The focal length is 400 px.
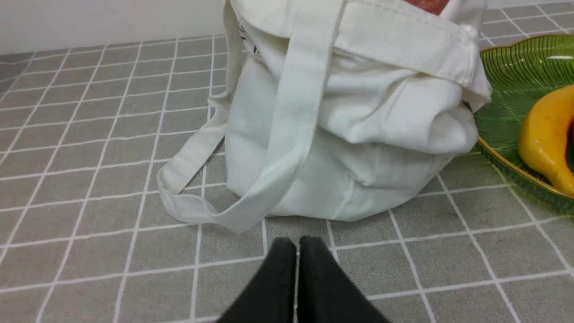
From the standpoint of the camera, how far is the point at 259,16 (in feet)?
0.612

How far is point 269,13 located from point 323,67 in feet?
0.139

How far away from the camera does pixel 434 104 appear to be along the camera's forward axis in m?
0.163

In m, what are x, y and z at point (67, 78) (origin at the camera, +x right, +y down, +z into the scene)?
(-0.264, -0.105, 0.486)

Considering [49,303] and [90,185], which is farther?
[90,185]

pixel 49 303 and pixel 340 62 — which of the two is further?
pixel 49 303

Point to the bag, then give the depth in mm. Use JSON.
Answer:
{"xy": [350, 134], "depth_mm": 177}

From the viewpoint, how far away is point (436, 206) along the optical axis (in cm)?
31.4

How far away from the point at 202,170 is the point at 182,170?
17 millimetres

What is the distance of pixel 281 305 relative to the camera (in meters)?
0.079

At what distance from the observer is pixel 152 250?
29.7cm

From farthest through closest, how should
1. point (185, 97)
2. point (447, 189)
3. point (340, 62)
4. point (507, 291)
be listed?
point (185, 97), point (447, 189), point (507, 291), point (340, 62)

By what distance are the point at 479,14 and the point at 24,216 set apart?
350 mm

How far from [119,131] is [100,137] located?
0.019 metres

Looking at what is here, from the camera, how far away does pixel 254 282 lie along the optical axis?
0.089 meters

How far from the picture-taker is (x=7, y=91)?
18.59 inches

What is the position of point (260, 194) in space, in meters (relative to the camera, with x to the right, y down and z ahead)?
(-0.013, 0.013, 0.179)

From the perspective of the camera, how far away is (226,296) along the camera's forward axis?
0.267 meters
